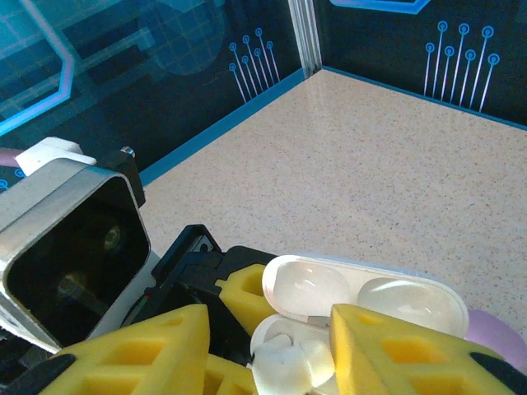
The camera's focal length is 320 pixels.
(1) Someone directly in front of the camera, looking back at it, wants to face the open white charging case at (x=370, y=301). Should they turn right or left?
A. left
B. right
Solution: A
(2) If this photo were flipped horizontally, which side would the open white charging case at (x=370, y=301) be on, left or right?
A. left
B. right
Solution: A
